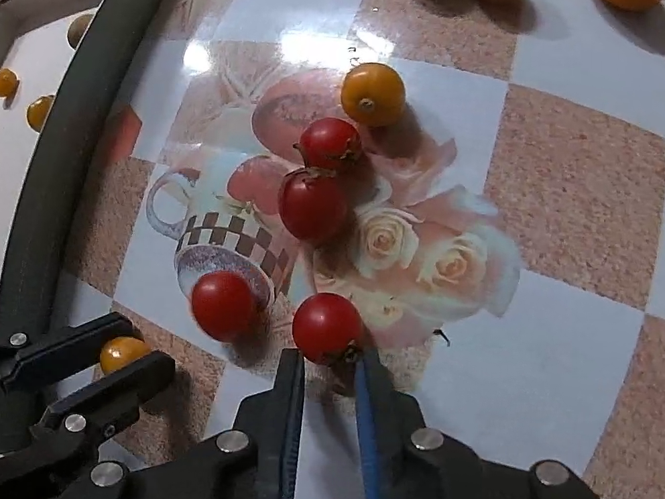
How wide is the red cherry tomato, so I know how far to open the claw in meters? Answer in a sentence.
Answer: The red cherry tomato has a width of 0.021m.
